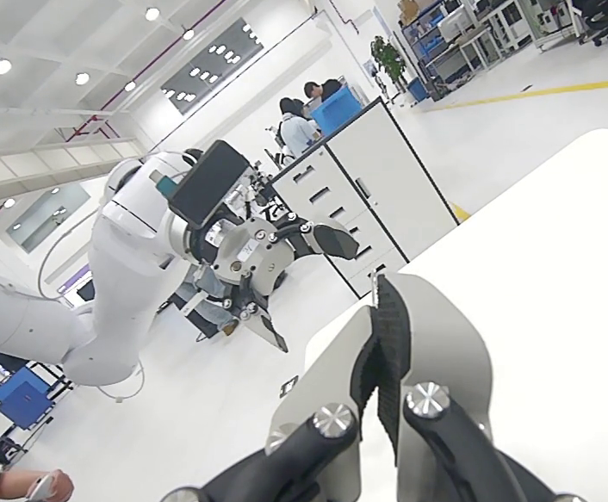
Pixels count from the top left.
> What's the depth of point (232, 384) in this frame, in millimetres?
3173
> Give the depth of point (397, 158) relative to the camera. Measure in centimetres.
248.5
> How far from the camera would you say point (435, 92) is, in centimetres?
649.4
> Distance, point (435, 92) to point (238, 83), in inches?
120.5
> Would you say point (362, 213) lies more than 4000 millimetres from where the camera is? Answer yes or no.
No.
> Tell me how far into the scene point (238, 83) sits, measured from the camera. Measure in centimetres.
689.5
